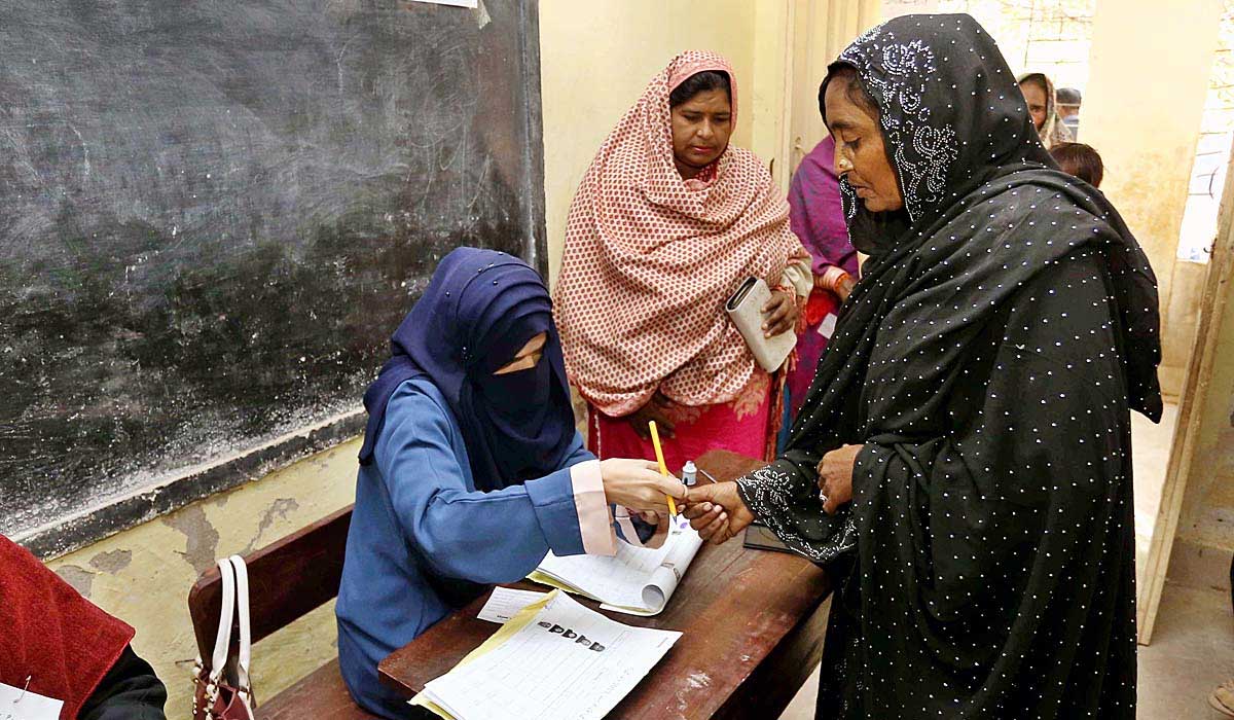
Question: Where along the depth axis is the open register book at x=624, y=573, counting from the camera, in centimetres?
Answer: around 173.2 cm

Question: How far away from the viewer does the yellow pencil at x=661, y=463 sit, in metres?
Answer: around 1.762 m

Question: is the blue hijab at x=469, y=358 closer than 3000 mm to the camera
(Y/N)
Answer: Y

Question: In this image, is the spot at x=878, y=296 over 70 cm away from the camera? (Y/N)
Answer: Y

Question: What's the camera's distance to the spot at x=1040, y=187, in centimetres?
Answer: around 147.3 cm

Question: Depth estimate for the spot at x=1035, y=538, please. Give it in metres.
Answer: around 1.463 m

